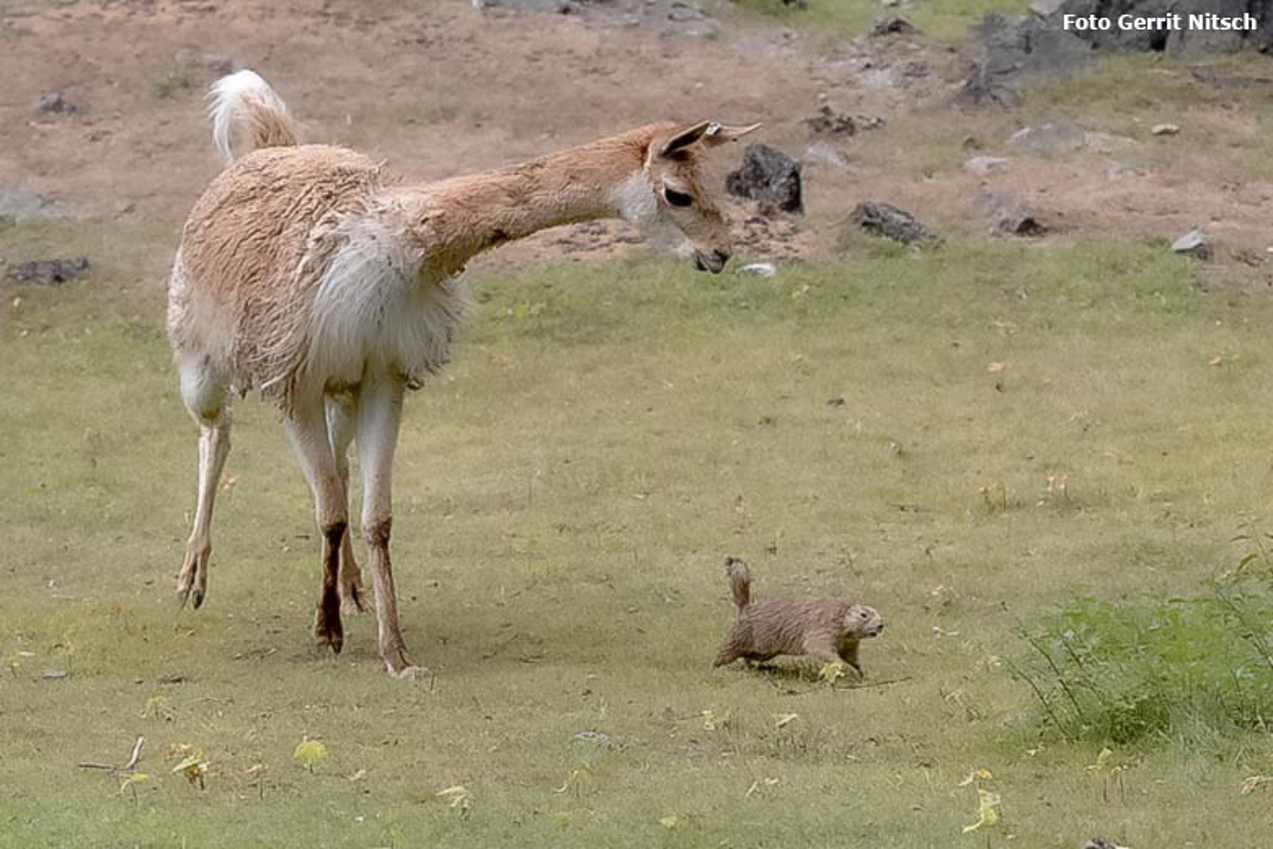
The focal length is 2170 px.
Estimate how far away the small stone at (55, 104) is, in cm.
1678.1
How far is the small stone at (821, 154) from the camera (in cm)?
1609.4
